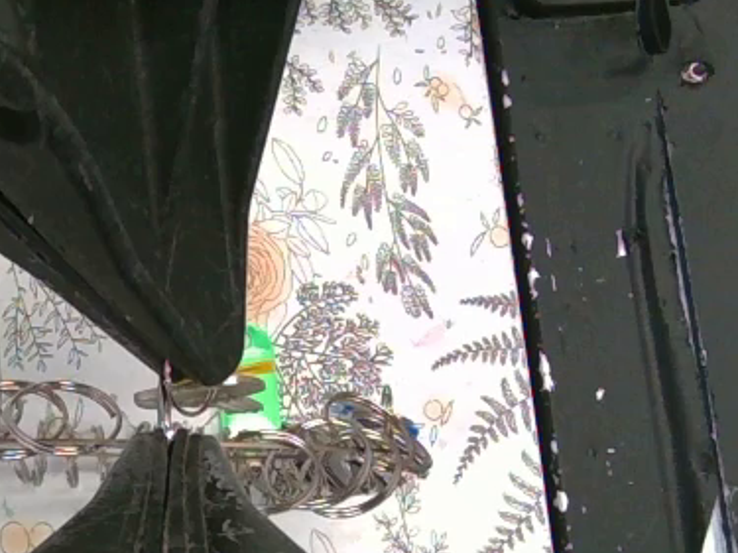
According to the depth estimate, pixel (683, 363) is 0.350m from the camera.
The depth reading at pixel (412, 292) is 0.335m.
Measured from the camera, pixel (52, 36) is 0.097m away.
